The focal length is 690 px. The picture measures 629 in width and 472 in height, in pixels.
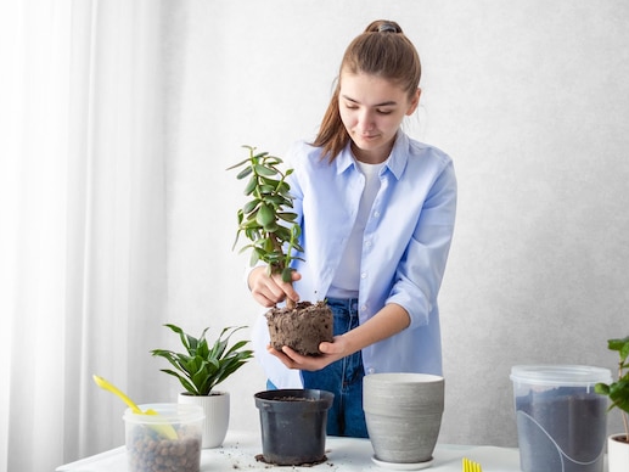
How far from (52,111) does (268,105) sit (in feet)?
2.77

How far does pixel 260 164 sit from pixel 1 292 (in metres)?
1.16

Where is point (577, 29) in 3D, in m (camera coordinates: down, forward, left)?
(-0.73, 2.42, -0.92)

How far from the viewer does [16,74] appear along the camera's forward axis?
2.23m

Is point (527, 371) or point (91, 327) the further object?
point (91, 327)

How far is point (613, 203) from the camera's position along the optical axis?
93.2 inches

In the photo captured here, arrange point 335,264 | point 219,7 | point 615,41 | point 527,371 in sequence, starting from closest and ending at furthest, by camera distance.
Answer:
point 527,371 → point 335,264 → point 615,41 → point 219,7

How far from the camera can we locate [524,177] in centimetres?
247

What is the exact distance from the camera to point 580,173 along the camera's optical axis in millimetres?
2407

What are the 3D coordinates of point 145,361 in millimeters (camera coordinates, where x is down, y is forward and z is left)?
(534, 2957, 716)

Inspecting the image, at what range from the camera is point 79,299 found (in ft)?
8.35

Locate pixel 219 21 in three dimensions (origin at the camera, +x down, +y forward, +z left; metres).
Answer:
(-0.90, 2.94, 0.40)

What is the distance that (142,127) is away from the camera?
2900 millimetres

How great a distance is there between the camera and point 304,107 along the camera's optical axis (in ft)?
9.16

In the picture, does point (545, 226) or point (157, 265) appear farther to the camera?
point (157, 265)

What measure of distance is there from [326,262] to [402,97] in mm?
447

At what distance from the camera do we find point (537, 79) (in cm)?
247

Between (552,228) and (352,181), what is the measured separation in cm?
100

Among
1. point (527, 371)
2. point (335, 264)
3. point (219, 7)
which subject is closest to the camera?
point (527, 371)

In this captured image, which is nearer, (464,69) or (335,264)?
(335,264)

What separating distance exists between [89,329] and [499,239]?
1.55 metres

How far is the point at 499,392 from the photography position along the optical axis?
249cm

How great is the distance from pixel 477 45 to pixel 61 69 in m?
1.49
